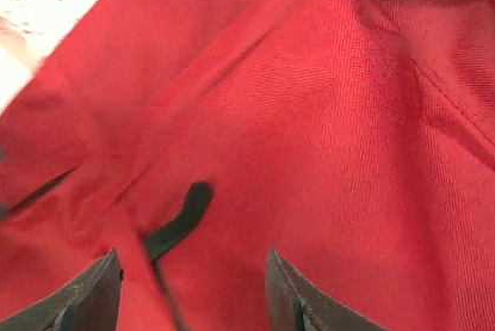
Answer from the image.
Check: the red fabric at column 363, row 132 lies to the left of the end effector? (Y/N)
N

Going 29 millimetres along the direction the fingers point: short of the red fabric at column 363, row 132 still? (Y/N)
Y

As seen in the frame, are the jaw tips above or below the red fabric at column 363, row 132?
below

